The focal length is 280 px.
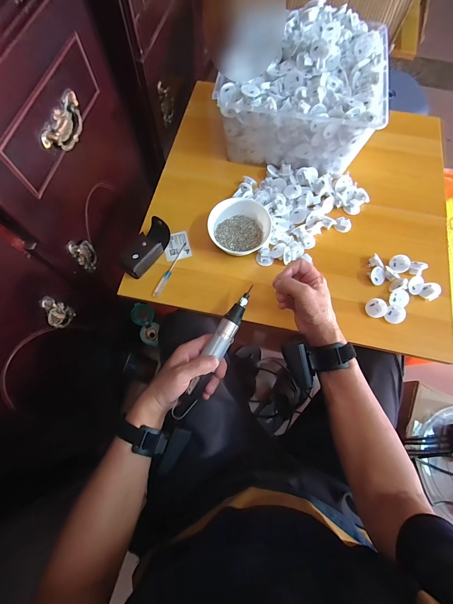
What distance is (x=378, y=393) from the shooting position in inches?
19.49

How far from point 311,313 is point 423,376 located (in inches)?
37.11

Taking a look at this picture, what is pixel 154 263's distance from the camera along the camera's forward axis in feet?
1.753

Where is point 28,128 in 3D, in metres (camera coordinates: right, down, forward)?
(-0.225, -0.196, 0.322)

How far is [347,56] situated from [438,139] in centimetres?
28.1

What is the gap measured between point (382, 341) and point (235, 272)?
291 mm

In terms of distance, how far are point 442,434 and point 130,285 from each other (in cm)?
71.1

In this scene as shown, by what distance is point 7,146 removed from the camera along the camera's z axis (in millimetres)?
303

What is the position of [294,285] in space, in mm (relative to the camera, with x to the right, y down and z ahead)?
(99, -25, 418)

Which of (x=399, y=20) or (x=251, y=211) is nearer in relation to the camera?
(x=251, y=211)

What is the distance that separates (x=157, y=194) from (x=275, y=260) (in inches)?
11.10

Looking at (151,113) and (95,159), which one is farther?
(151,113)

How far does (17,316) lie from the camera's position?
1.259 ft

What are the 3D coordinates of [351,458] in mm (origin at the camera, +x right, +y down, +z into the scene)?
(165, 206, 374)

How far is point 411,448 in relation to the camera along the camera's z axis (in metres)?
0.601

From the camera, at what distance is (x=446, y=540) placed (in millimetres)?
263

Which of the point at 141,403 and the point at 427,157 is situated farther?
the point at 427,157

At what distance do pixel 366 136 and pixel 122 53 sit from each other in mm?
432

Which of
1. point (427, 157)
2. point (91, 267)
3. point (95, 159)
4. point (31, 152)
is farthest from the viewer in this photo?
point (427, 157)

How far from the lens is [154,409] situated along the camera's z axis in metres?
0.416

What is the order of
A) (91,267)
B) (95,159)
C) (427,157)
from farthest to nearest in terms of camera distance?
(427,157) > (91,267) > (95,159)

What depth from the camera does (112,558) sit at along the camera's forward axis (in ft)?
1.077

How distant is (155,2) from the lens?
461mm
